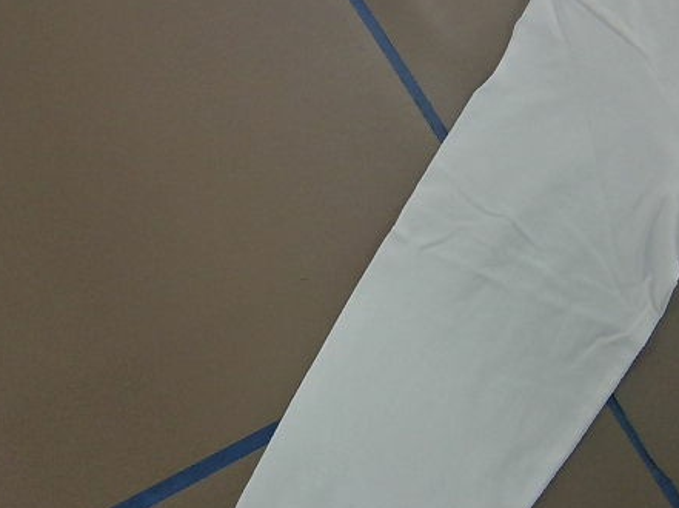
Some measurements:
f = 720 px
Query: In terms of distance to the camera, which is greater: the spot at pixel [302, 259] or the spot at pixel [652, 50]?
Result: I'd go with the spot at pixel [652, 50].
Query: What's the range from the camera to the spot at pixel [573, 264]? I need it in cm.
Result: Somewhere near 49 cm.
Query: Is the spot at pixel [3, 120] more than 71 cm from where the picture was taken?
Result: Nope.
Query: Estimate the camera's range to the spot at pixel [5, 220]. I need it in cm.
Result: About 47 cm from the camera.
Query: Identify the one closer to the camera: the spot at pixel [590, 436] or the spot at pixel [398, 70].
Result: Should be the spot at pixel [590, 436].
Query: Measure the spot at pixel [5, 220] to the spot at pixel [398, 70], straight line. I need it in cm.
Result: roughly 29 cm
Query: Between the spot at pixel [573, 264] and the spot at pixel [590, 436], how far is it? I need it in cm.
Result: About 12 cm, straight-line.
